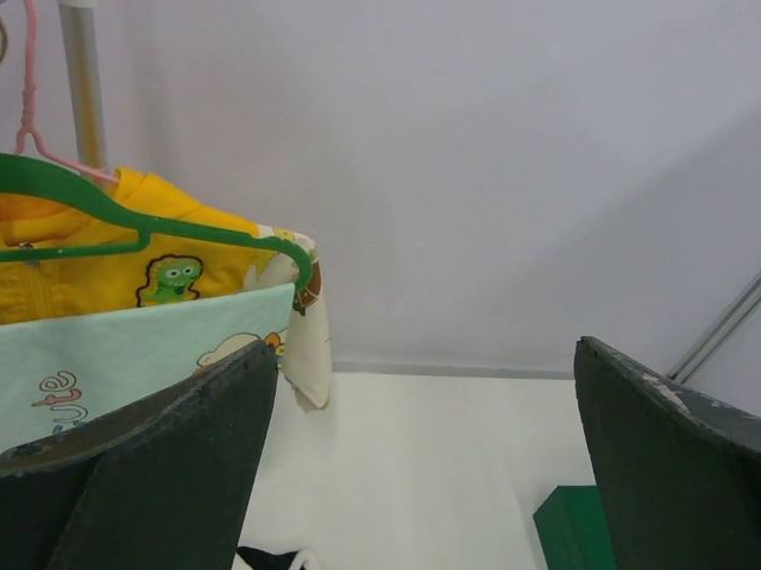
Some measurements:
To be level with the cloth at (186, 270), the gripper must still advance 19 cm.
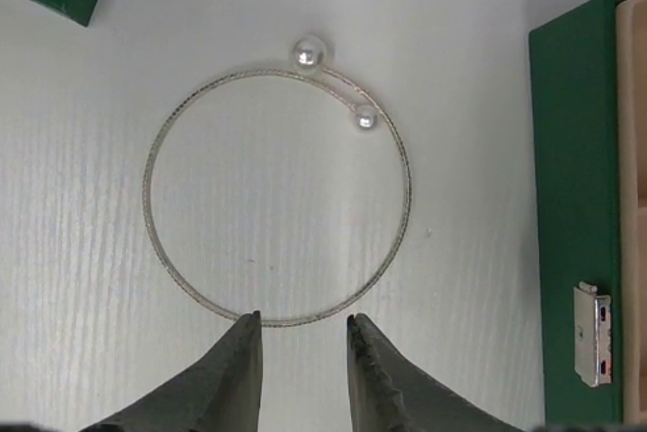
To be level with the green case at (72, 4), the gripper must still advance 12 cm.
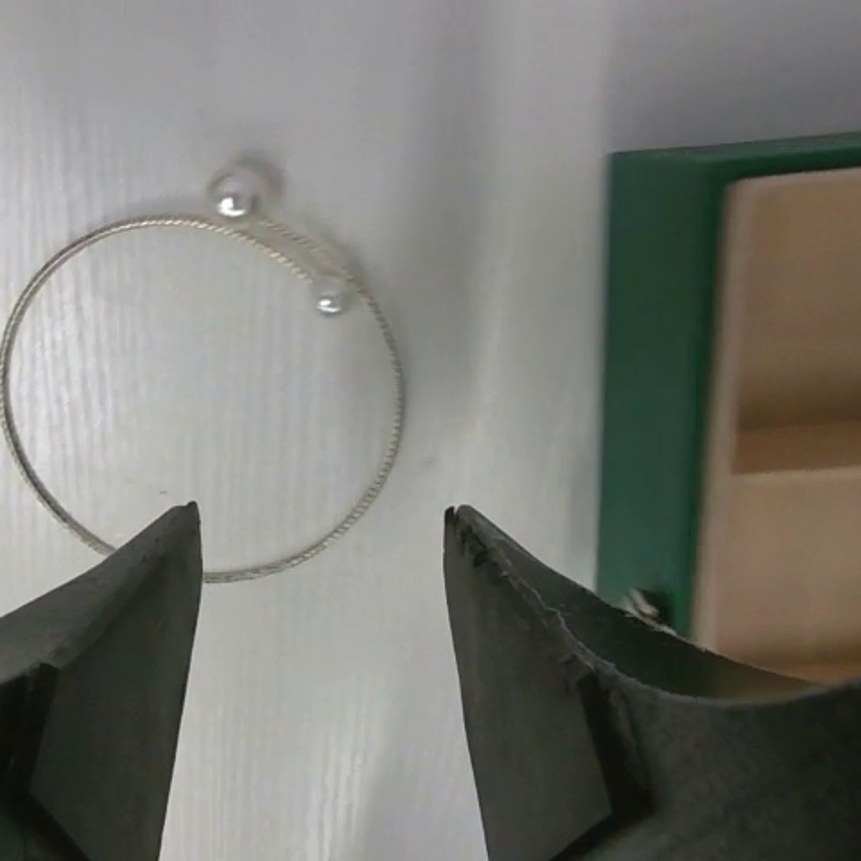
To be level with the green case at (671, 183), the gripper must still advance 5 cm.
